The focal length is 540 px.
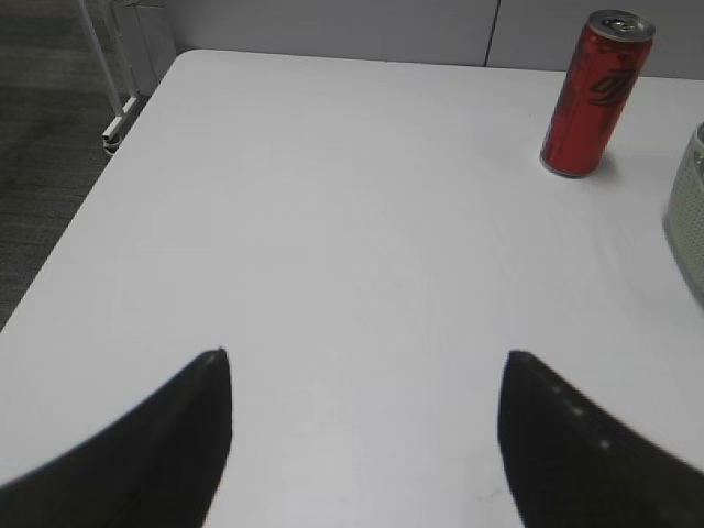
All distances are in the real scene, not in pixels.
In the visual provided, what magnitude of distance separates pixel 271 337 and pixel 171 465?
324 millimetres

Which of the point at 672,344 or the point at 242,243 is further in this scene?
the point at 242,243

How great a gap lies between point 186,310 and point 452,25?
0.452 meters

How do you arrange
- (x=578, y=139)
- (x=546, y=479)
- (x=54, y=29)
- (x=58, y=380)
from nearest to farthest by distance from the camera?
(x=546, y=479)
(x=58, y=380)
(x=578, y=139)
(x=54, y=29)

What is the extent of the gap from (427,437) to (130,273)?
27.1 centimetres

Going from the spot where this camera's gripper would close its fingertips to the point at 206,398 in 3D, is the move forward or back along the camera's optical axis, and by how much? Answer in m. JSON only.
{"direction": "back", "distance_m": 0.019}

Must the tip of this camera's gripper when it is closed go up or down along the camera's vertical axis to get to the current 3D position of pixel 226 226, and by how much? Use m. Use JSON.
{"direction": "up", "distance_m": 0.053}

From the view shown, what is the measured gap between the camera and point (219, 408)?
0.110 meters

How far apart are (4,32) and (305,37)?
206.2 cm

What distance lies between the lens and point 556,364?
397mm

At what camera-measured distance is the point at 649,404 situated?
37.7 centimetres

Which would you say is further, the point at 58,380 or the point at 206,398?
the point at 58,380

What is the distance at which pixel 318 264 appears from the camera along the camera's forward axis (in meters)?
0.457

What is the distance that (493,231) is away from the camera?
486 millimetres

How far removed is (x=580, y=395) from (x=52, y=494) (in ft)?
0.274

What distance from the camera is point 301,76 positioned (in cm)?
65.5

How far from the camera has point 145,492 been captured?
0.253ft

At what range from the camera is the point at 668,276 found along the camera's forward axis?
1.488 feet

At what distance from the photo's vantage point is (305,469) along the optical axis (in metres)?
0.344

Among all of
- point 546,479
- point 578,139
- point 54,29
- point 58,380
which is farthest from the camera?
point 54,29

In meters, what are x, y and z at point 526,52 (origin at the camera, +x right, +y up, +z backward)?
(0.206, 0.237, -0.655)

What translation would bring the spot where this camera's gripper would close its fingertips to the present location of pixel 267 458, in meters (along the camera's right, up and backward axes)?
(-0.058, -0.102, -0.228)

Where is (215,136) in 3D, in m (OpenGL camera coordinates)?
(-0.148, 0.118, -0.573)

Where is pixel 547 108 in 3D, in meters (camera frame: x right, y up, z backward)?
(0.218, 0.160, -0.617)

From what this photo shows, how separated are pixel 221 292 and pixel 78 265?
125 mm

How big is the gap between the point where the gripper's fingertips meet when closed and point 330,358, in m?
0.281
